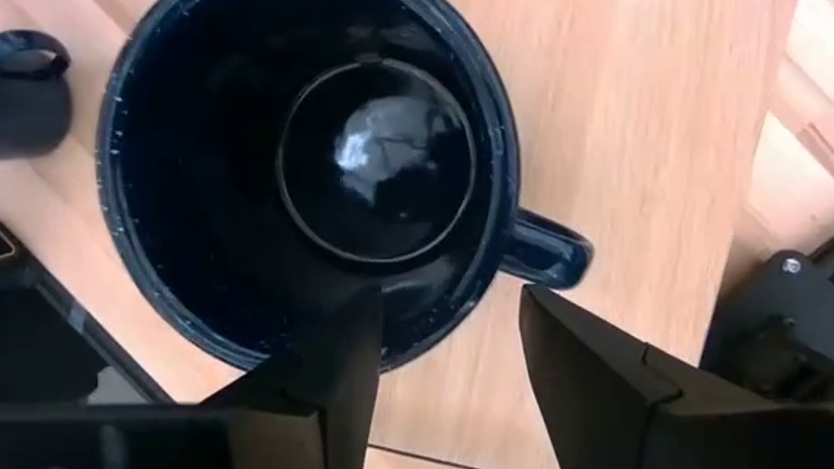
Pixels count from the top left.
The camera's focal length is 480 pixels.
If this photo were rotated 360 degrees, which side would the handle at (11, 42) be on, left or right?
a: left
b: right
a: left
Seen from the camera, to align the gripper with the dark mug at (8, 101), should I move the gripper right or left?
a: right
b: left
b: left
